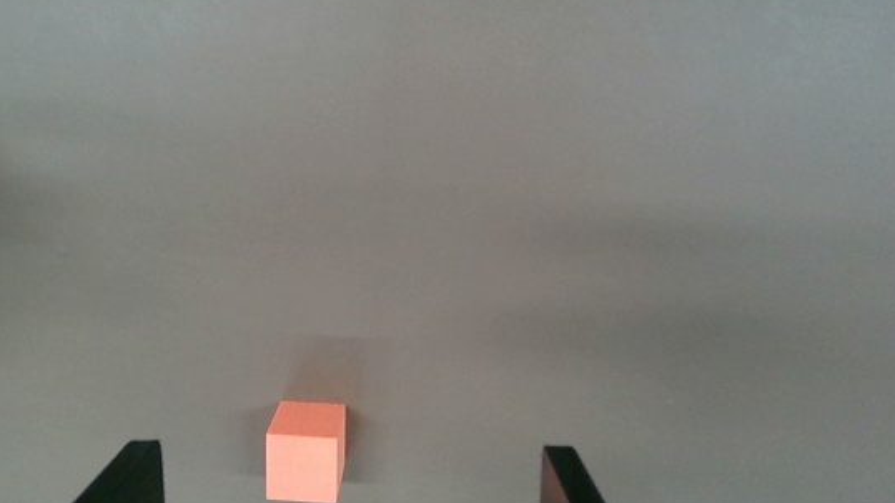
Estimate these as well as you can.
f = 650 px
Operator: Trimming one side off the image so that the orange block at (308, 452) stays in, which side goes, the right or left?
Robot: Right.
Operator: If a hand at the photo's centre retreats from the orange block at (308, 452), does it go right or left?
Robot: Right.
